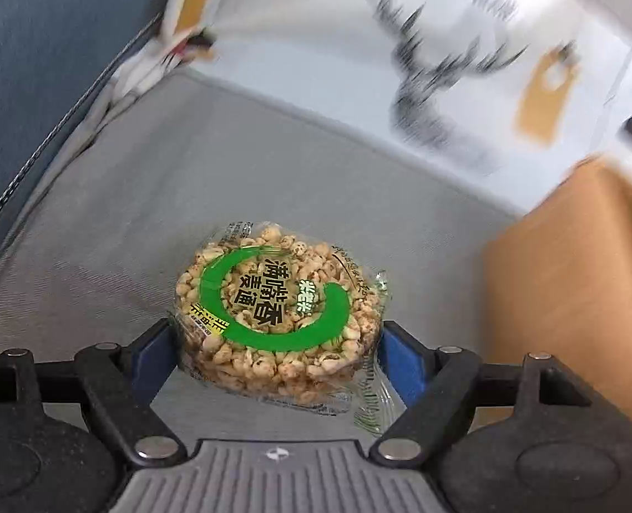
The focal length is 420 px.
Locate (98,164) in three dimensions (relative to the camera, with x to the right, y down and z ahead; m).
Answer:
(-0.145, -0.061, 0.243)

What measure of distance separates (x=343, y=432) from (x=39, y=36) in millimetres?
264

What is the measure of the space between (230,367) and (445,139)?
34.0 centimetres

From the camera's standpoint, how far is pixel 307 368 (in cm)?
12.6

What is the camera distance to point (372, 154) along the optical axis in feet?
1.105

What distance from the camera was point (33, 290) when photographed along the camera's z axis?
7.39 inches

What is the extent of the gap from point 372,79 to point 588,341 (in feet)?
1.041

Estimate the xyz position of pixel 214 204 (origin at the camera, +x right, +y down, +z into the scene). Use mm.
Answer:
(-66, -34, 260)

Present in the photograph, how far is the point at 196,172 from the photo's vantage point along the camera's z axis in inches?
10.55

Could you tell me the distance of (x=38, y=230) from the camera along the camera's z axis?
0.204 m

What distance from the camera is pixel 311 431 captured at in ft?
0.678

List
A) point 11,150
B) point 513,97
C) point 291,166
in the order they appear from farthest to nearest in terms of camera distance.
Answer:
point 513,97 > point 291,166 > point 11,150

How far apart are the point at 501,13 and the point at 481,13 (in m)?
0.025

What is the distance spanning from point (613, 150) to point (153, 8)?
0.568 meters

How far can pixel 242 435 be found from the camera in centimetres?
19.5

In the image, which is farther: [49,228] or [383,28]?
[383,28]

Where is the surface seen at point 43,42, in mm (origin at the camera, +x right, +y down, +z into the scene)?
(-142, -111, 159)

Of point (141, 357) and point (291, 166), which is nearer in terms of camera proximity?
point (141, 357)

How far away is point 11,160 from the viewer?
0.172 metres

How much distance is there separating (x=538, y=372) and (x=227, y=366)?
0.295 ft

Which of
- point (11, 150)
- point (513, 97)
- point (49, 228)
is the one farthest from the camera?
point (513, 97)

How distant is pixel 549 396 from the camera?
0.080 meters

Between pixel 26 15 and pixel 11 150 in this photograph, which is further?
pixel 11 150
